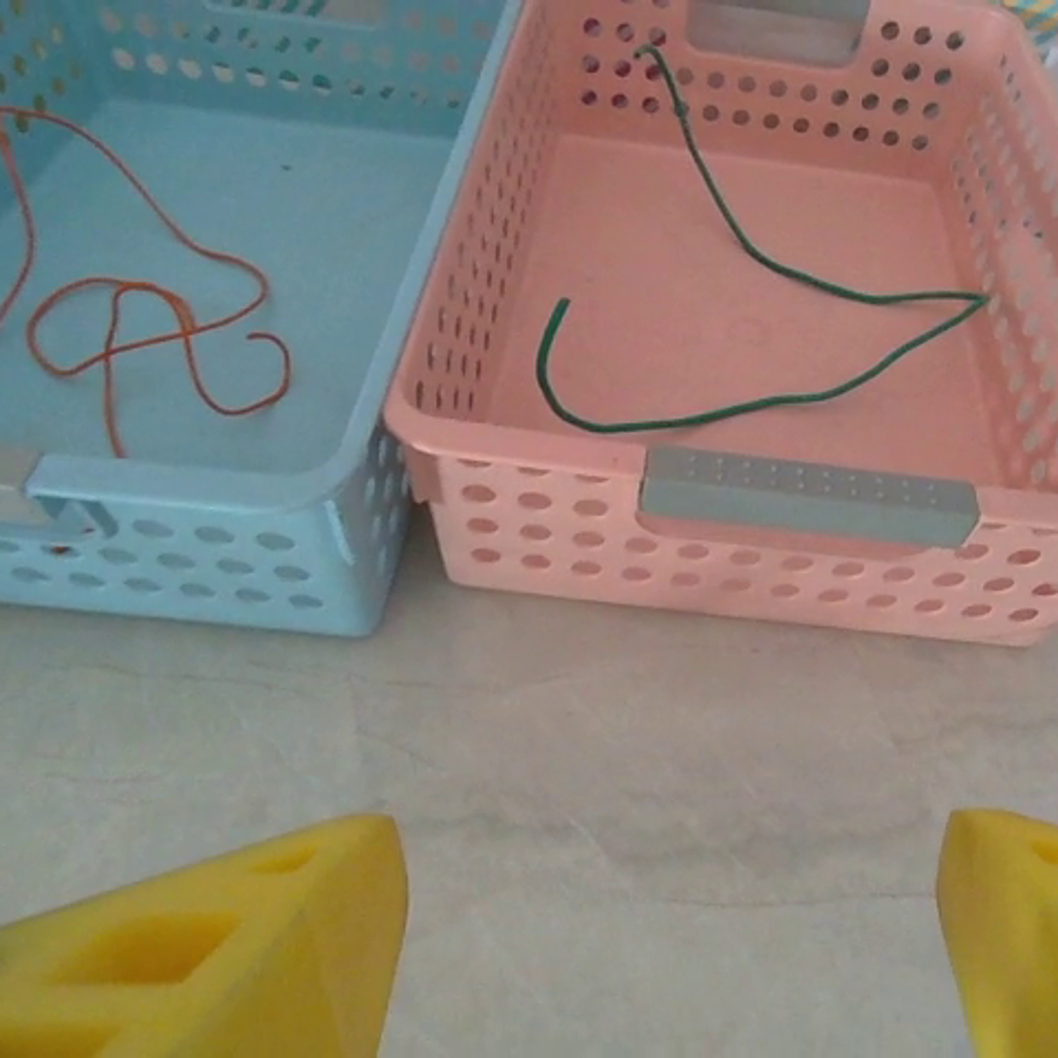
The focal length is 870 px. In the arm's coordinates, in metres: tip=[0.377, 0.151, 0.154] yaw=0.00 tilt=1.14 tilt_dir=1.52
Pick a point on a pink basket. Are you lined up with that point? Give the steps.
Pink basket: pixel (1017, 468)
Spot straight below the gripper: (598, 1053)
Offset right in the image ≈ 0.141 m
Offset up in the image ≈ 0.181 m
Image right, in the arm's axes = (cos(yaw), sin(yaw)) = (cos(0.00), sin(0.00)) = (1.000, 0.000)
Image up, in the arm's axes = (-sin(yaw), cos(yaw)) = (0.000, 1.000)
Move = offset right · image right + offset up · image up = 0.141 · (1.000, 0.000) + 0.181 · (0.000, 1.000) = (0.141, 0.181) m
Target = tip + move = (0.377, 0.151) + (0.141, 0.181) = (0.518, 0.332) m
Length of the move = √(0.141² + 0.181²) = 0.229 m
Lined up (within 0.02 m)? 0.229 ≥ 0.02, so no
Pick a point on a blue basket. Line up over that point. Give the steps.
Blue basket: pixel (303, 131)
Spot straight below the gripper: (598, 1053)
Offset right in the image ≈ -0.155 m
Offset up in the image ≈ 0.365 m
Image right, in the arm's axes = (cos(yaw), sin(yaw)) = (cos(0.00), sin(0.00)) = (1.000, 0.000)
Image up, in the arm's axes = (-sin(yaw), cos(yaw)) = (0.000, 1.000)
Move = offset right · image right + offset up · image up = -0.155 · (1.000, 0.000) + 0.365 · (0.000, 1.000) = (-0.155, 0.365) m
Target = tip + move = (0.377, 0.151) + (-0.155, 0.365) = (0.222, 0.516) m
Length of the move = √((-0.155)² + 0.365²) = 0.397 m
Lined up before the move (within 0.02 m)? 0.397 ≥ 0.02, so no
